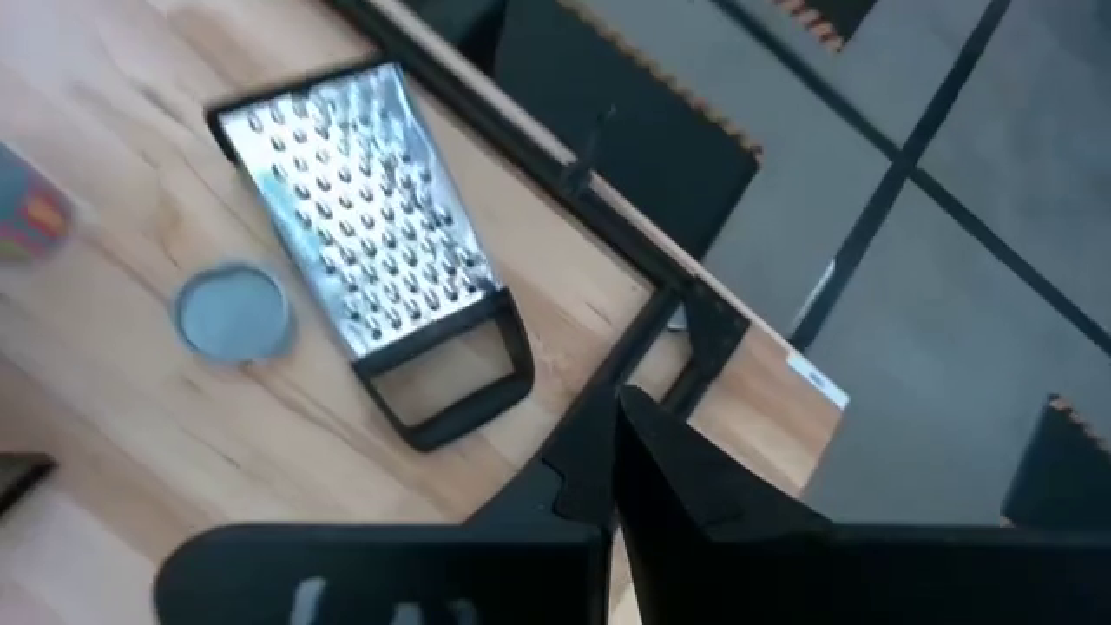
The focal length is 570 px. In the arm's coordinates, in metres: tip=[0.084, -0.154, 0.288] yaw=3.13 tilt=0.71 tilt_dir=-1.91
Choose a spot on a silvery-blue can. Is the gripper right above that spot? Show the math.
Silvery-blue can: at (37, 209)
Spot straight below the gripper: (458, 473)
Offset right in the image ~ -0.259 m
Offset up in the image ~ 0.144 m
Image right, in the arm's axes = (cos(yaw), sin(yaw)) = (cos(3.13), sin(3.13)) = (-1.000, 0.012)
Image up, in the arm's axes = (-sin(yaw), cos(yaw)) = (-0.012, -1.000)
Move = offset right * image right + offset up * image up = -0.259 * (-1.000, 0.012) + 0.144 * (-0.012, -1.000) = (0.257, -0.147) m
Target = tip + move = (0.084, -0.154) + (0.257, -0.147) = (0.341, -0.301) m
Length of the move = sqrt(0.257**2 + (-0.147)**2) = 0.296 m
Lined up (within 0.02 m)? 0.296 >= 0.02, so no
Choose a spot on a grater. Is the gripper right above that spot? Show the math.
Grater: at (325, 138)
Spot straight below the gripper: (458, 473)
Offset right in the image ~ -0.102 m
Offset up in the image ~ 0.197 m
Image right, in the arm's axes = (cos(yaw), sin(yaw)) = (cos(3.13), sin(3.13)) = (-1.000, 0.012)
Image up, in the arm's axes = (-sin(yaw), cos(yaw)) = (-0.012, -1.000)
Move = offset right * image right + offset up * image up = -0.102 * (-1.000, 0.012) + 0.197 * (-0.012, -1.000) = (0.100, -0.198) m
Target = tip + move = (0.084, -0.154) + (0.100, -0.198) = (0.184, -0.352) m
Length of the move = sqrt(0.100**2 + (-0.198)**2) = 0.222 m
Lined up (within 0.02 m)? 0.222 >= 0.02, so no
